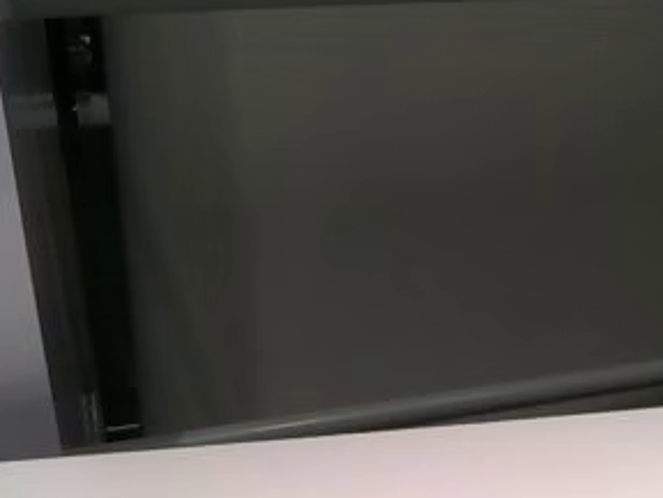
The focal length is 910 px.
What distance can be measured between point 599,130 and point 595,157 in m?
0.028

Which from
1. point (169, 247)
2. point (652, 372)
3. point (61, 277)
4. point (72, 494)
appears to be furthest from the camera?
point (169, 247)

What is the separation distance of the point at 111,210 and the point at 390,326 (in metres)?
0.300

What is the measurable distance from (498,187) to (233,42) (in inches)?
11.66

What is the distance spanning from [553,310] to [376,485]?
0.595 meters

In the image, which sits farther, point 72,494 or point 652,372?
point 652,372

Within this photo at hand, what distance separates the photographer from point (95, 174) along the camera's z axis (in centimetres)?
87.0

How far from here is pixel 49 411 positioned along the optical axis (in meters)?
0.508

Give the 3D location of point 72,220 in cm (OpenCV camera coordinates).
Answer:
(-24.0, -2.6, 85.9)

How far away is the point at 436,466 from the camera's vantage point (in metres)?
0.430

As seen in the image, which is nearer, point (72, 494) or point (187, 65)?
point (72, 494)

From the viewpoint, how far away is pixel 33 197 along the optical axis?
550 mm

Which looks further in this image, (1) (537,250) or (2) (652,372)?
(1) (537,250)

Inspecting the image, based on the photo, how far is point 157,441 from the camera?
0.725 meters

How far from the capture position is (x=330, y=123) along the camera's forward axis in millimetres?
860

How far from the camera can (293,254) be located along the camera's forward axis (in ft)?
2.923

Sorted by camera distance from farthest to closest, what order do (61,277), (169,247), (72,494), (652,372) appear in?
(169,247), (652,372), (61,277), (72,494)

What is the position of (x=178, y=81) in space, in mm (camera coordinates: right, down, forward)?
(-137, -150, 836)

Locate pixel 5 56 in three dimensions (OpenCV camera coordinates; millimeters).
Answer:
(-178, -105, 513)

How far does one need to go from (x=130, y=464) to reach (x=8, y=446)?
0.333ft

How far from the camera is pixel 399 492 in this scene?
0.409m

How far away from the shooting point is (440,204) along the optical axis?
35.63 inches

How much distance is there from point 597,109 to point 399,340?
1.016 ft
